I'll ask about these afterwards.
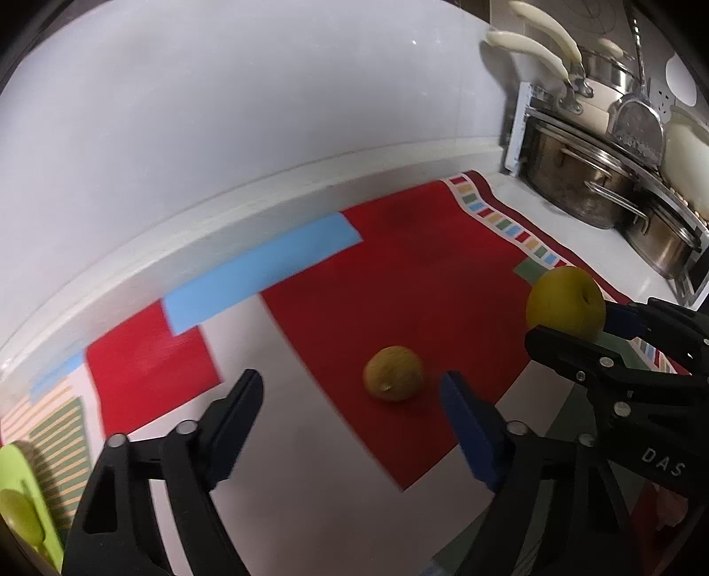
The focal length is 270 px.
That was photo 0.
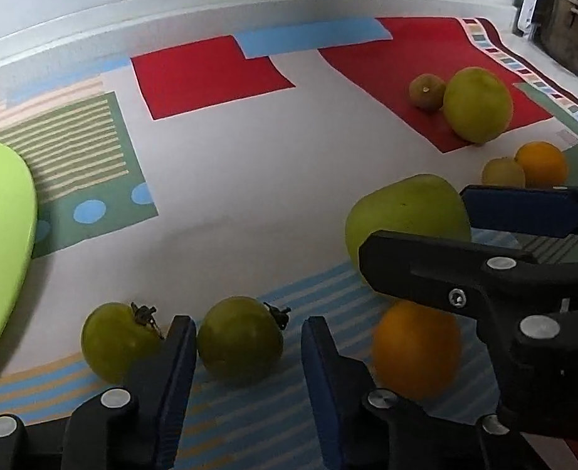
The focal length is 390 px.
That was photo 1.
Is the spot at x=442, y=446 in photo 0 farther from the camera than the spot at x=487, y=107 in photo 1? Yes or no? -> no
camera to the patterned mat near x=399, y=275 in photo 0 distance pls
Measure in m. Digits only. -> 0.193
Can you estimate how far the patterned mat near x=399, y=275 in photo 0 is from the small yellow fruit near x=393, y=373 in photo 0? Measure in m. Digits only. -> 0.088
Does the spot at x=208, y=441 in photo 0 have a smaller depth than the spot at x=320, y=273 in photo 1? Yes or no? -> yes
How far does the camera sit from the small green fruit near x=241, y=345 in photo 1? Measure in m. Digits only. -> 0.115
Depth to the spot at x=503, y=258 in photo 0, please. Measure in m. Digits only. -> 0.213
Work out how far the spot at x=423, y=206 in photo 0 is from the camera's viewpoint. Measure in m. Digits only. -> 0.244
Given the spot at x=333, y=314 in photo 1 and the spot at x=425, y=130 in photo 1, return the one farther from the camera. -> spot at x=425, y=130 in photo 1
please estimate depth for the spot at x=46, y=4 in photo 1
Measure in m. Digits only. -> 0.214
